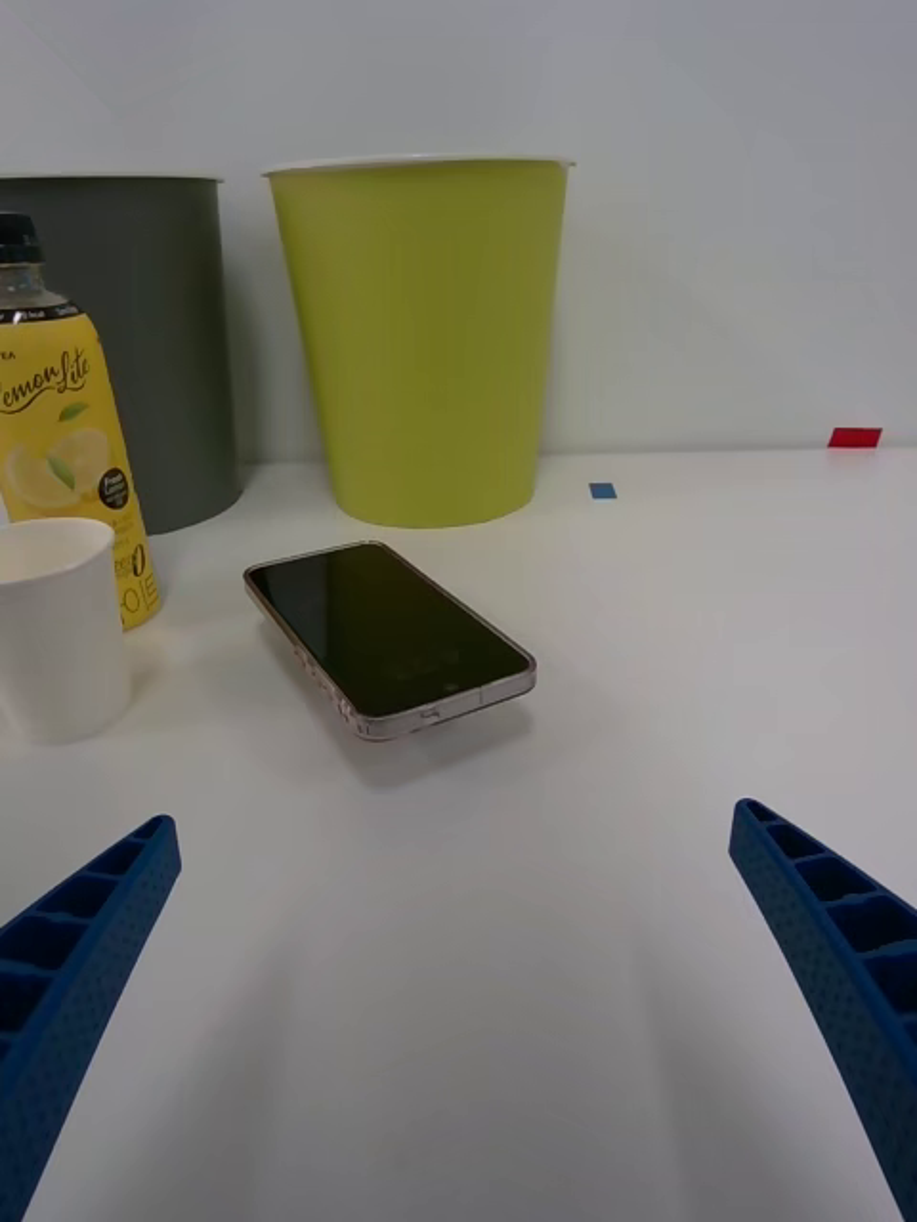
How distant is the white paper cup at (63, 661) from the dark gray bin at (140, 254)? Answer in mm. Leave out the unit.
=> 288
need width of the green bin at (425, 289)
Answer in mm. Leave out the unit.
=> 169
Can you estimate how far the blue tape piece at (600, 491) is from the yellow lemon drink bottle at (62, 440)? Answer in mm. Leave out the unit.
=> 387
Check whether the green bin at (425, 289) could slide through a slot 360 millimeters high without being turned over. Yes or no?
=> yes
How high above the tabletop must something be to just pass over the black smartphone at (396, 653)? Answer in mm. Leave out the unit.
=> 41
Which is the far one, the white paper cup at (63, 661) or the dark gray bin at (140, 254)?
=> dark gray bin
